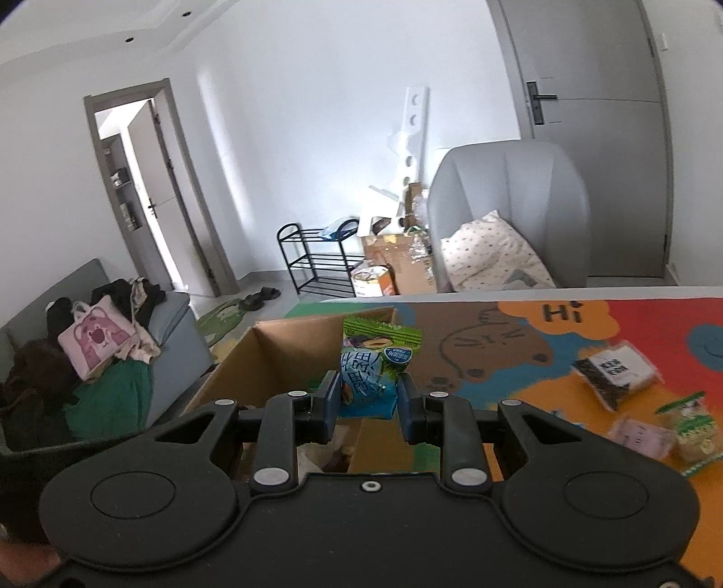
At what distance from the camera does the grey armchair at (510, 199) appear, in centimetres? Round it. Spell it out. ninety-three centimetres
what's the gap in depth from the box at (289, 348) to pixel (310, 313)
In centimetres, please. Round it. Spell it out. twenty-three centimetres
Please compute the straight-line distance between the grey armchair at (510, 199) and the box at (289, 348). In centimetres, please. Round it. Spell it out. eighty-five centimetres
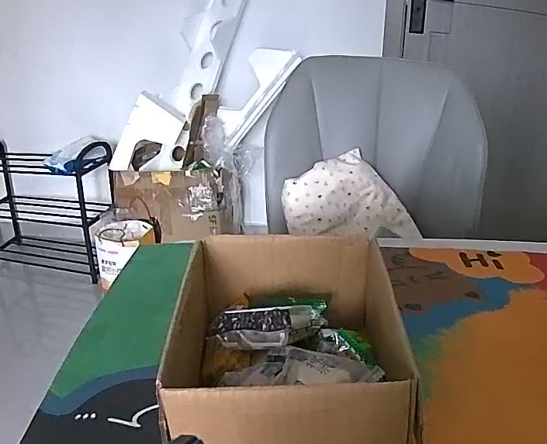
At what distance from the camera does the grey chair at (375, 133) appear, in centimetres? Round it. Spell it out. one hundred thirty centimetres
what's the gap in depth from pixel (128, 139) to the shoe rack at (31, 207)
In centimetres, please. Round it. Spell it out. fifty centimetres
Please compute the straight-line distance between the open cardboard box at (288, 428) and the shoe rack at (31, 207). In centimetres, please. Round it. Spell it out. two hundred forty-six centimetres
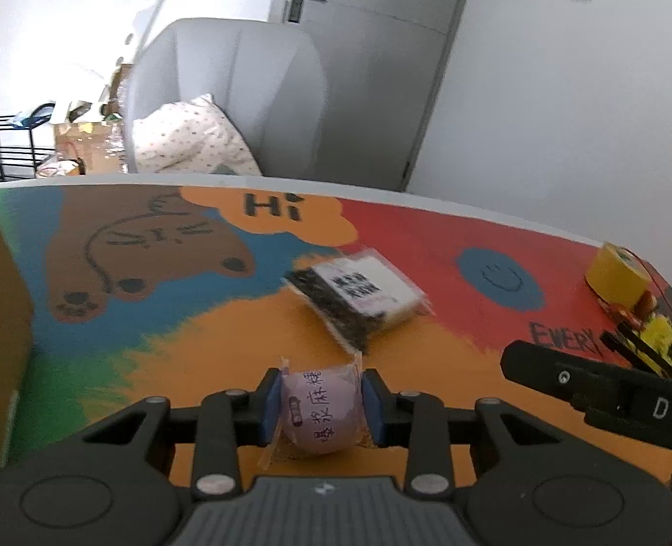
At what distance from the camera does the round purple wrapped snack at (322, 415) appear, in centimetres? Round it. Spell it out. thirteen centimetres
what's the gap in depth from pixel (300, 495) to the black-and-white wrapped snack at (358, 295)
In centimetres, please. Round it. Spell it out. sixteen centimetres
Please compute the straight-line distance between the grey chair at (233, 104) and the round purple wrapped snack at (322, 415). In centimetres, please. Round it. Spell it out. eighty-seven centimetres
